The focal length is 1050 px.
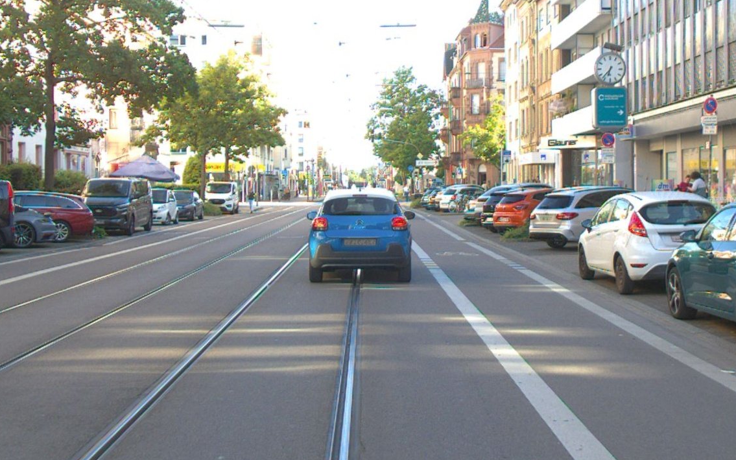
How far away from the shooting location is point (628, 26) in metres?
49.6

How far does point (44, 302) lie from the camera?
46.9 ft

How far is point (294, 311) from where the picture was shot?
1293cm

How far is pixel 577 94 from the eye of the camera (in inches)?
2345

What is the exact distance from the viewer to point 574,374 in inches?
343

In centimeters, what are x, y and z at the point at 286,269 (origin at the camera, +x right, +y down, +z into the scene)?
(-150, 70, 1945)

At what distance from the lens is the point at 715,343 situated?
34.4 feet

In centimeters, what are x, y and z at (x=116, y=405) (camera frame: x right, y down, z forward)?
(-175, 117, 740)

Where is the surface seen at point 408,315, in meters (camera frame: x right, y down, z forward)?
(0.48, 0.96, 12.45)

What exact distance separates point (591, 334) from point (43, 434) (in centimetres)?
615

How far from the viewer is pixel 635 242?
15.1 metres

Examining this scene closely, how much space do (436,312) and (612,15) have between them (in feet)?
141

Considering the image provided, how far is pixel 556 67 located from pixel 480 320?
5871 cm

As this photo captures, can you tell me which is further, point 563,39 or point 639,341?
point 563,39

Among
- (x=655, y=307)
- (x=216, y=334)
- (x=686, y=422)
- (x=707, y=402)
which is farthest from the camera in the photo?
(x=655, y=307)

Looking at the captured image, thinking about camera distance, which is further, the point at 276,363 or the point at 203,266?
the point at 203,266

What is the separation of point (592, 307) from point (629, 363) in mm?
4405

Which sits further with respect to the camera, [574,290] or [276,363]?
[574,290]

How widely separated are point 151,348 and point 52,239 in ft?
68.4

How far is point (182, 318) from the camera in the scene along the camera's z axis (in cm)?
1226

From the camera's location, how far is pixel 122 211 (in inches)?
1451

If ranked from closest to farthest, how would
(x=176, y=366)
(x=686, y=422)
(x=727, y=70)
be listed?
(x=686, y=422)
(x=176, y=366)
(x=727, y=70)

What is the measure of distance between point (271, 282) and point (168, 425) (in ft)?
33.1
